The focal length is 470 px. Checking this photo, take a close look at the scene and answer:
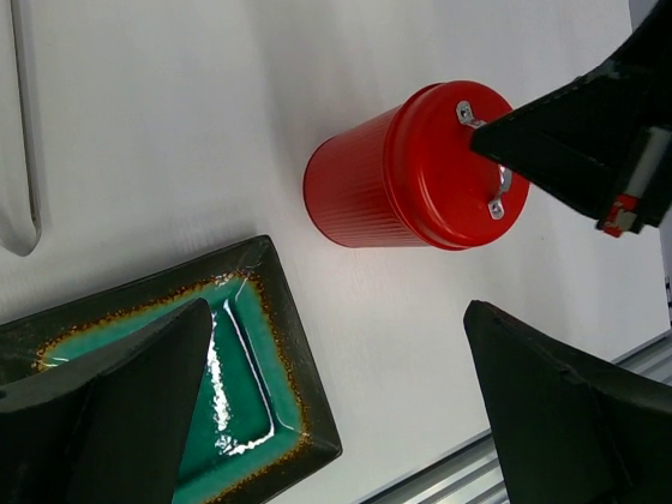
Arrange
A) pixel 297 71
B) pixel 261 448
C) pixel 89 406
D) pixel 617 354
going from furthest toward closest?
pixel 617 354
pixel 297 71
pixel 261 448
pixel 89 406

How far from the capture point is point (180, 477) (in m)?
0.358

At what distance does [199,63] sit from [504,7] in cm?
35.6

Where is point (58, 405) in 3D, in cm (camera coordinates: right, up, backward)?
(-4.2, -2.3, -7.1)

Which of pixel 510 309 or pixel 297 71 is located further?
pixel 510 309

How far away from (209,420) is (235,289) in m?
0.105

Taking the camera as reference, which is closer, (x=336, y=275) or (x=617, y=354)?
(x=336, y=275)

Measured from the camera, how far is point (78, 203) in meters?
0.336

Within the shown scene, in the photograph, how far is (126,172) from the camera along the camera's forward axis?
35.0cm

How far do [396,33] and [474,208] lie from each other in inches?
9.95

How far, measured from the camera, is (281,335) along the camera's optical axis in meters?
0.386

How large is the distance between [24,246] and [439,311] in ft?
1.190

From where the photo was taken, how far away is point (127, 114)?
13.79 inches

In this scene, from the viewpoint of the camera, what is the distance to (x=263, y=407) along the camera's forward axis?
38.7 centimetres

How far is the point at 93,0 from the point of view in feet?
1.113

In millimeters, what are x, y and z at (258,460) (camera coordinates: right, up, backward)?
(-63, -170, -382)

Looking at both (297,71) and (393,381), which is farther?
(393,381)

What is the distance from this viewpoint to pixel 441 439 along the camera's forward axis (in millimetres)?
482

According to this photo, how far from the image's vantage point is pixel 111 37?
1.130 ft

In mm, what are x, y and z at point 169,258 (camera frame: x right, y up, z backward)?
(-128, -5, -364)

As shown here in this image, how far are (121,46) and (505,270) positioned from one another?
0.427 metres

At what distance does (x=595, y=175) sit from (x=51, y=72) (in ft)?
1.151

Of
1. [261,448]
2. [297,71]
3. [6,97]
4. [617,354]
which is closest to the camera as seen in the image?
[6,97]
